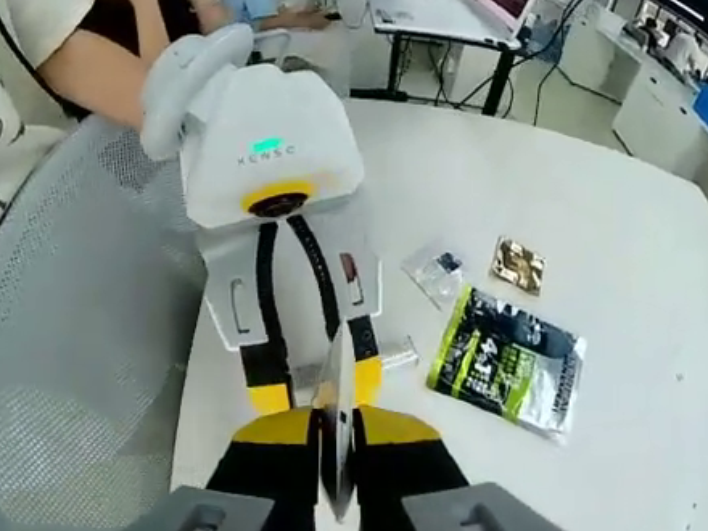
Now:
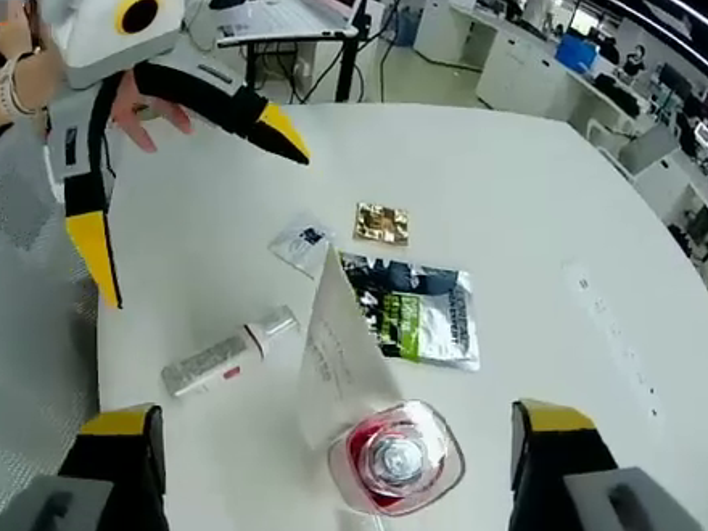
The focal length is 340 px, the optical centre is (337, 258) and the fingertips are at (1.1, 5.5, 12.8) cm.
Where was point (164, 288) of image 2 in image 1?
[286, 283]
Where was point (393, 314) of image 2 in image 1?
[508, 368]
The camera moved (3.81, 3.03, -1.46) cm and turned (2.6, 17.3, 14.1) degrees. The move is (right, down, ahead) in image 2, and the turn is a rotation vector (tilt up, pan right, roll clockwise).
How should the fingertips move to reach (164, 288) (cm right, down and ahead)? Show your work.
In image 1: (286, 283)
Lens distortion: too large to triangulate
Depth ≈ 30.7 cm
Right of the camera ≈ -17.2 cm
Down from the camera ≈ 3.1 cm
From the fingertips = (right, down, depth) − fingertips = (-17.2, 3.1, 30.7) − (1.1, 5.5, 12.8) = (-18.3, -2.4, 17.9) cm
Would closing now pinch that exact spot? no
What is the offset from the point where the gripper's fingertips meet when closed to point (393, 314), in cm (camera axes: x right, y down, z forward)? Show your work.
In image 1: (508, 368)
Lens distortion: too large to triangulate
Depth ≈ 32.3 cm
Right of the camera ≈ 5.4 cm
Down from the camera ≈ 5.5 cm
From the fingertips = (right, down, depth) − fingertips = (5.4, 5.5, 32.3) − (1.1, 5.5, 12.8) = (4.3, 0.0, 19.5) cm
Would closing now pinch that exact spot? no
